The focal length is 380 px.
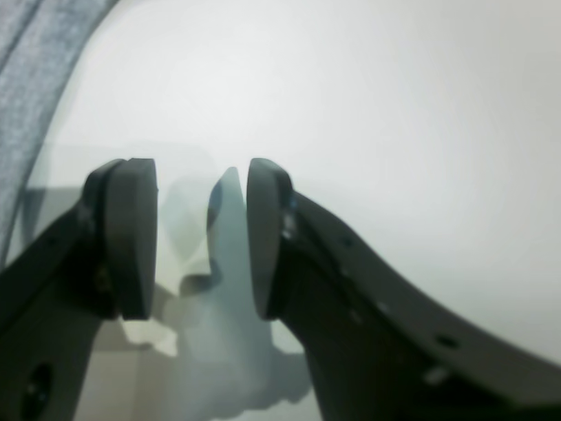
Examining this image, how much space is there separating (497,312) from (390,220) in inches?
2.50

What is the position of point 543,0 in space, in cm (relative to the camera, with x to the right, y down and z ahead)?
(8.6, -7.0, 13.8)

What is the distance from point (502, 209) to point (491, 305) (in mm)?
40

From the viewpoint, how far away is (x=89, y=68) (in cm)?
10.8

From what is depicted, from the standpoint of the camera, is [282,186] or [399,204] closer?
[282,186]

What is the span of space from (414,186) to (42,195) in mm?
127

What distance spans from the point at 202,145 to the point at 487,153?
0.333 feet

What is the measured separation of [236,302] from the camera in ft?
0.455

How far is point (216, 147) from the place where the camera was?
123 millimetres

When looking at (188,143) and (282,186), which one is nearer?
(282,186)

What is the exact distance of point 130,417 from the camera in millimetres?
140

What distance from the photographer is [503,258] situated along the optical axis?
0.524 ft

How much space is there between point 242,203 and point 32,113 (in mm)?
71

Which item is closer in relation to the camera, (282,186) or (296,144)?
(282,186)

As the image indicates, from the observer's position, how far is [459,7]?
0.132 metres

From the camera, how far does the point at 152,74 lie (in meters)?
0.114

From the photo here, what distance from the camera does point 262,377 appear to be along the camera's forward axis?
5.86 inches

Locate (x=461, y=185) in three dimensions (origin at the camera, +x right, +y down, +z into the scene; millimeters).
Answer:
(64, -9, 147)

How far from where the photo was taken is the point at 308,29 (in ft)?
0.401

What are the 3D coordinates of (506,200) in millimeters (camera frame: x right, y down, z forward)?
(82, -4, 154)

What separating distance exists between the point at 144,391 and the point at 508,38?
0.180m
